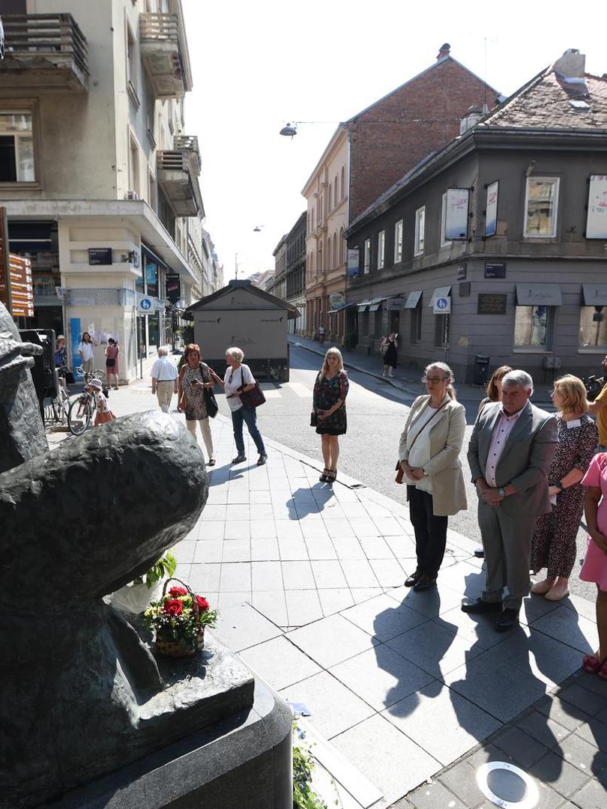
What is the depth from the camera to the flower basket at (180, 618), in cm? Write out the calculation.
Edge pixels: (198, 593), (157, 654)
Actual size parallel to the image plane: about 23.2 cm
Size in pixels = sqrt((198 - 157)^2 + (654 - 593)^2) = 73 px
Focal length: about 590 px
Depth = focal length * actual size / size in pixels = 590 * 23.2 / 73 = 187.5 cm
